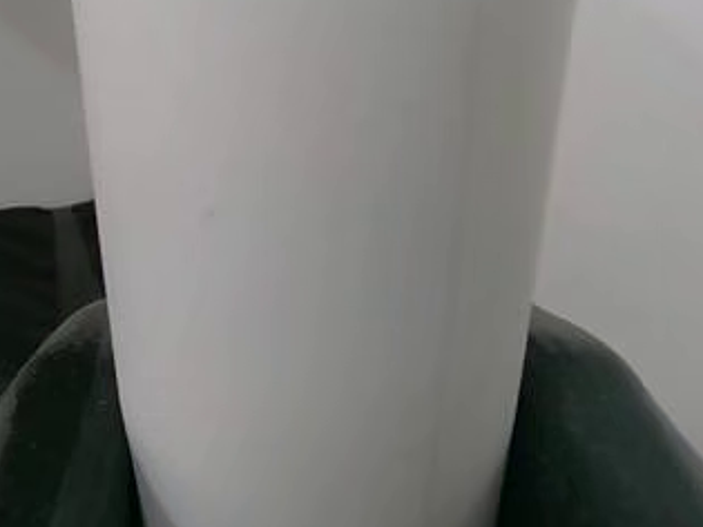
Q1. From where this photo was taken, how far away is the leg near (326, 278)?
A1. 57mm

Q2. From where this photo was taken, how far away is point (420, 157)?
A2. 56mm

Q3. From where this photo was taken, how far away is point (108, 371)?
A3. 69mm

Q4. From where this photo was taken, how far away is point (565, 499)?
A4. 64mm

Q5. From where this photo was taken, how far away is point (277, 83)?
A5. 54mm

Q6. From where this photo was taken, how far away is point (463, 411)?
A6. 63mm

